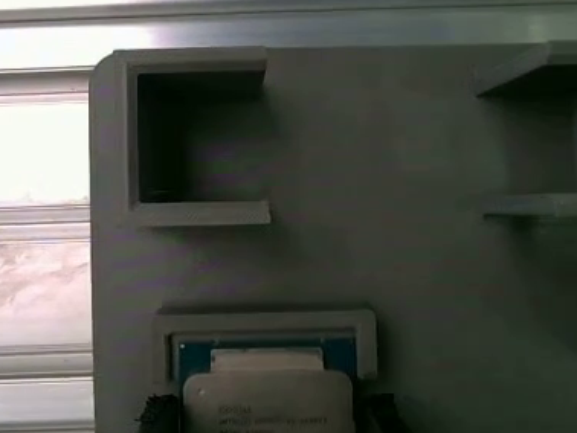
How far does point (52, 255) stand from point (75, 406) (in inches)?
1.72

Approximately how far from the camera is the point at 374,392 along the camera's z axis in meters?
0.17

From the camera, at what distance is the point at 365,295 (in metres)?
0.17

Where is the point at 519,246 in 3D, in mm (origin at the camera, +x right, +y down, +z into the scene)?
(64, 8, 175)

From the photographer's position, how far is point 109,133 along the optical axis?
16.2cm

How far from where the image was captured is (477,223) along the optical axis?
0.17 meters

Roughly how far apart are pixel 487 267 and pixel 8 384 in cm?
14.0

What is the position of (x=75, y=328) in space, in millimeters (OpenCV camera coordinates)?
(-61, 32, 170)

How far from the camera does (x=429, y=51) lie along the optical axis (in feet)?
0.56

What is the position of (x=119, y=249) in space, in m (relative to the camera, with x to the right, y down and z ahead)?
(-0.047, 0.009, 0.165)

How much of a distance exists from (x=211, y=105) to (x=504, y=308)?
0.325 ft

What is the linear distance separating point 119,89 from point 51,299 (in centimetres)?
7.4

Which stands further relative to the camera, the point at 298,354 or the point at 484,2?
the point at 484,2

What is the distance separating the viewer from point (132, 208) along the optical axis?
0.412 feet

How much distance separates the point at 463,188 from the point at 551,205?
3.6 cm

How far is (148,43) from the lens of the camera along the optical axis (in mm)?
170

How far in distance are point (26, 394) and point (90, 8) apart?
0.372ft

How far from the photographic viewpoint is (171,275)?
6.56 inches

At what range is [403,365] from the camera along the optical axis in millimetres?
173
